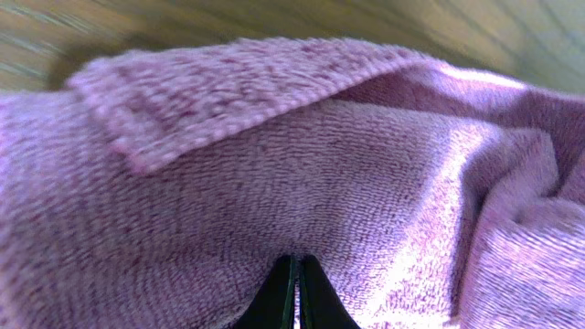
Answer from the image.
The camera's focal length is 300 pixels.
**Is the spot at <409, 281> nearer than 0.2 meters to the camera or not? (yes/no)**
Yes.

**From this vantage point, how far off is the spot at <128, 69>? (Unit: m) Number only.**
0.067

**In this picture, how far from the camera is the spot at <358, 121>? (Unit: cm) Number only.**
8.9

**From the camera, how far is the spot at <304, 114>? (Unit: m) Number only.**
0.083

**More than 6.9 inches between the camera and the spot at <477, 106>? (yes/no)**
No.

